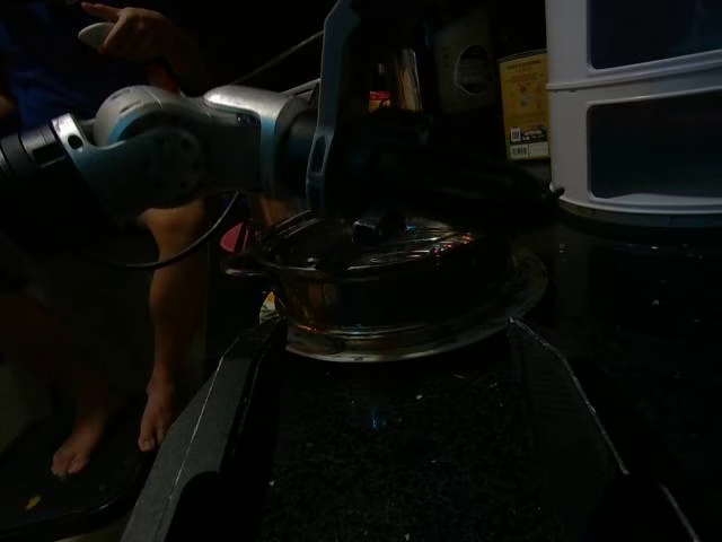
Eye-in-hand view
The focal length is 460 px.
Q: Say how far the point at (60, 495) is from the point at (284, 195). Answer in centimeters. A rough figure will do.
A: I get 102 cm.
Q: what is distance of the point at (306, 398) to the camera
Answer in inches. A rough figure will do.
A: I'd estimate 9 in.
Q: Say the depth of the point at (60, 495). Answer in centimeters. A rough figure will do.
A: The depth is 92 cm.
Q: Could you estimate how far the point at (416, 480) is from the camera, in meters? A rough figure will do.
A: The camera is 0.17 m from the point at (416, 480).
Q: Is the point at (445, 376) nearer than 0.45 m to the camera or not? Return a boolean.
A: true
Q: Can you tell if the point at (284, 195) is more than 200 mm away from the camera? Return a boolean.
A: true
